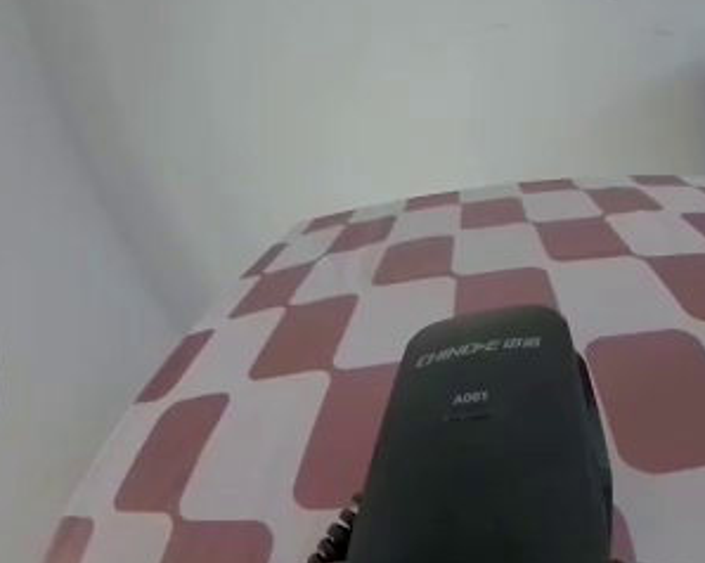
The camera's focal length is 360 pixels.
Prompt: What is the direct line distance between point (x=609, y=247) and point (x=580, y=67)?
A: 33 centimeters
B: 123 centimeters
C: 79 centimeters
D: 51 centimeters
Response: C: 79 centimeters

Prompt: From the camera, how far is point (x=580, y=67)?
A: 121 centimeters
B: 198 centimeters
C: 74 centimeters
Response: C: 74 centimeters

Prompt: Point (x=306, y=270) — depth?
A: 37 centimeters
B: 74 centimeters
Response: A: 37 centimeters

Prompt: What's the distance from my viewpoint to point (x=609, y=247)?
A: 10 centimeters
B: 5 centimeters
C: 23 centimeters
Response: C: 23 centimeters

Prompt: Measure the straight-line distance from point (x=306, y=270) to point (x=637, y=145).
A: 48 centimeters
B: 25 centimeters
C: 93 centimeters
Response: C: 93 centimeters

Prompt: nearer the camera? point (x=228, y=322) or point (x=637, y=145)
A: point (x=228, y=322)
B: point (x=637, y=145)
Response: A: point (x=228, y=322)

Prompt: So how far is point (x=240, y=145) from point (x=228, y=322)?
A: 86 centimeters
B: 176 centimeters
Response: A: 86 centimeters

